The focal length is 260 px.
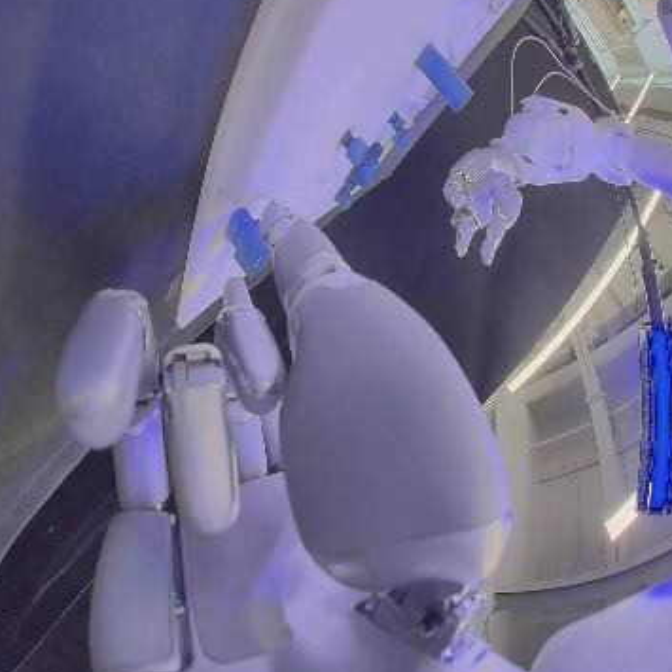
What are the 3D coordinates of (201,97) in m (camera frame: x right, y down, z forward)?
(-0.039, -0.058, 0.056)

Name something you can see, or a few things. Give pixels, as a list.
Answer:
- small blue peg (250,239)

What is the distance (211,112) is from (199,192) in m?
0.034

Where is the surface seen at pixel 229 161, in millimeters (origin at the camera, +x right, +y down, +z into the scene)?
(-39, -52, 80)

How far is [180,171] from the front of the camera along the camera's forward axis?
0.238 feet

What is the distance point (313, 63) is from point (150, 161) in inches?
2.23

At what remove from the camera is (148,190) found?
0.213ft

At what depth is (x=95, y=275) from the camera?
65 mm

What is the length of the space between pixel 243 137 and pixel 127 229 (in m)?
0.049

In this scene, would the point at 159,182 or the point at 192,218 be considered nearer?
the point at 159,182

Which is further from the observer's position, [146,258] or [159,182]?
[146,258]

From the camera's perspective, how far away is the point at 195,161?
0.076 meters

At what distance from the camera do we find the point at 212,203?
95 mm

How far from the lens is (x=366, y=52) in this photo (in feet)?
0.251

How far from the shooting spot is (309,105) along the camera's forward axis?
80 millimetres

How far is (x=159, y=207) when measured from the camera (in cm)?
7.6

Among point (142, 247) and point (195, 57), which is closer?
point (195, 57)

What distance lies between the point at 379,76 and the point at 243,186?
0.088 m
